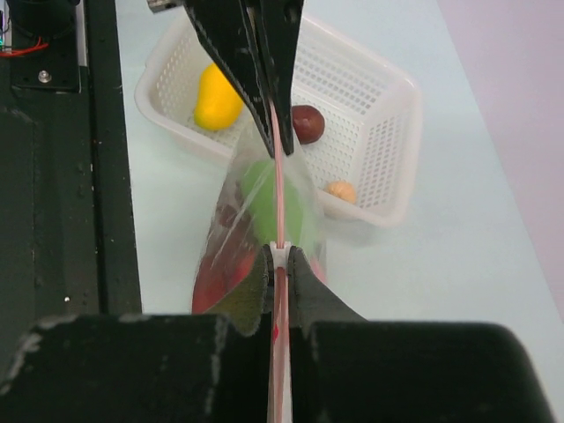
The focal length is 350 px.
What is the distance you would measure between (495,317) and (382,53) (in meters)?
0.512

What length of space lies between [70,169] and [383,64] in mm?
443

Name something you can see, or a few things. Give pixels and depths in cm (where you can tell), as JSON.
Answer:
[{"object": "beige mushroom", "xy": [341, 190]}, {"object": "white mesh basket", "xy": [402, 107]}, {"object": "dark plum", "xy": [307, 123], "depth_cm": 47.3}]

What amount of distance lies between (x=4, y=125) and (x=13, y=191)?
0.083 metres

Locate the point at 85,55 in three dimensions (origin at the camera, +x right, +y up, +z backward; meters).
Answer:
(-0.268, 0.212, -0.456)

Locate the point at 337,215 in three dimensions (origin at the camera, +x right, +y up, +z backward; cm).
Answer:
(7.1, -0.3, -47.5)

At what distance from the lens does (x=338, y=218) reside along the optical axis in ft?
1.669

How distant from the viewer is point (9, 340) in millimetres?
337

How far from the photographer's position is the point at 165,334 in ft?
0.111

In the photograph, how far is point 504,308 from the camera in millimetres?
569

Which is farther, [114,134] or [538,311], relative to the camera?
[538,311]

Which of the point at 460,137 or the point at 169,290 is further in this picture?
the point at 460,137

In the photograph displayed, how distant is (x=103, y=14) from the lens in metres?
0.486

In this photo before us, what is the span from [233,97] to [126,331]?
448mm

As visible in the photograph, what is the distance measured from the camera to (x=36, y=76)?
0.420 m

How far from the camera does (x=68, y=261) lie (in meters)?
0.376

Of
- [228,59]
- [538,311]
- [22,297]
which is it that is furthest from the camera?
[538,311]

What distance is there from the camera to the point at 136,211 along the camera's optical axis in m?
0.421
